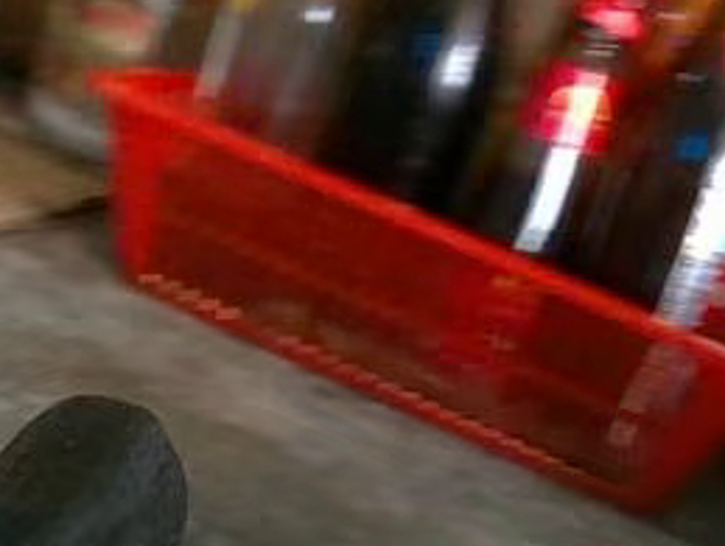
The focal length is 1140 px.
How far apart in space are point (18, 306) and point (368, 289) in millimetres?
133

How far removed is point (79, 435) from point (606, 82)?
0.40m

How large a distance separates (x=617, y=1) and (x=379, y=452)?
20.3cm

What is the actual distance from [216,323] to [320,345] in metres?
0.04

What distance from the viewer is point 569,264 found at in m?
0.47

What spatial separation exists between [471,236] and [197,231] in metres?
0.12

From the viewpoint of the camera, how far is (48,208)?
0.53 m

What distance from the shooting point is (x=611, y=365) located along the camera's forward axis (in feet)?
1.43

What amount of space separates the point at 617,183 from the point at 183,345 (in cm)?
18.6

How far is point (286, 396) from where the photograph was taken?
44.5cm

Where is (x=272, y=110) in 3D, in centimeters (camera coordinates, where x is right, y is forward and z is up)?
(-3.7, 49.1, 6.8)

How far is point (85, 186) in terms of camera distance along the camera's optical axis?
1.941ft

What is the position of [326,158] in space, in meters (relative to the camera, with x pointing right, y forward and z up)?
(-0.015, 0.499, 0.049)

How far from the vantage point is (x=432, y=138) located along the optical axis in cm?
48.7

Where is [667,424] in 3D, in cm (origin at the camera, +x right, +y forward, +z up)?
(12.0, 43.6, -5.9)

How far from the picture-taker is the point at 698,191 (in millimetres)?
439

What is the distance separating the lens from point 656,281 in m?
0.45

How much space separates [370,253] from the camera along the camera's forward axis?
0.45 m
